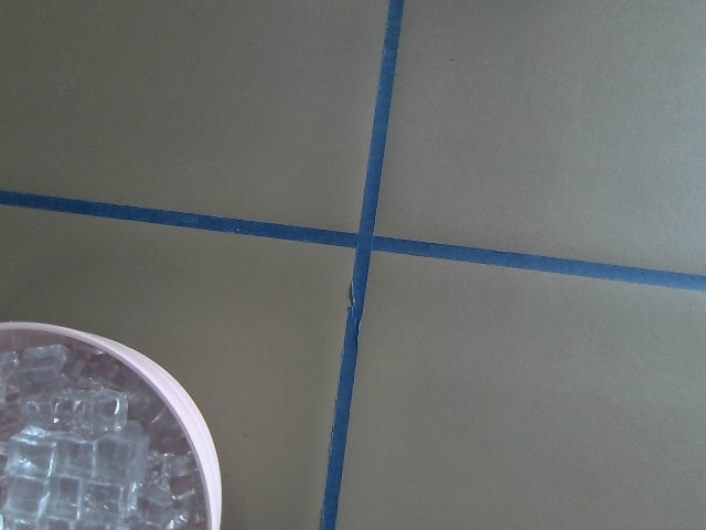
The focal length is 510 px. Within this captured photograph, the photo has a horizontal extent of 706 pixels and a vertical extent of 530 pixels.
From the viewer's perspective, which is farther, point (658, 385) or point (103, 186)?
point (103, 186)

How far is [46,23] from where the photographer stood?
14.44 inches

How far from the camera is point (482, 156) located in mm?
347

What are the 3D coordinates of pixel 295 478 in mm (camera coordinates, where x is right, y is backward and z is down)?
(-40, -342, 144)

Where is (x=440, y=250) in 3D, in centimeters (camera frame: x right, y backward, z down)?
(5.8, -34.6, -0.9)

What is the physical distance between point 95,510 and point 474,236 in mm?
282

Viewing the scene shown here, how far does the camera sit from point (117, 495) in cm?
28.6

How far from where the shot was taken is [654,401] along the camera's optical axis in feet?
1.096

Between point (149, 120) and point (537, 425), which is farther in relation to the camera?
point (149, 120)

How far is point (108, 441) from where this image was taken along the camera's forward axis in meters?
0.291

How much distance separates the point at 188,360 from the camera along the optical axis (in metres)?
0.349

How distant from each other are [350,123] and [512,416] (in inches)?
8.91

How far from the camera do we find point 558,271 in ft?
1.120

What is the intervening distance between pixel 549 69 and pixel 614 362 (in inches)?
7.97

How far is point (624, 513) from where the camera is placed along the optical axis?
0.331 metres

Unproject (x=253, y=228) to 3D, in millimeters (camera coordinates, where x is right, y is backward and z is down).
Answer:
(-70, -352, -24)

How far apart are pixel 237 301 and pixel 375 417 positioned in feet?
0.400

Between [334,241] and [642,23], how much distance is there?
258 millimetres

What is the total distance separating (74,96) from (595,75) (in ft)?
1.194

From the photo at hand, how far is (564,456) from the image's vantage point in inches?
13.18
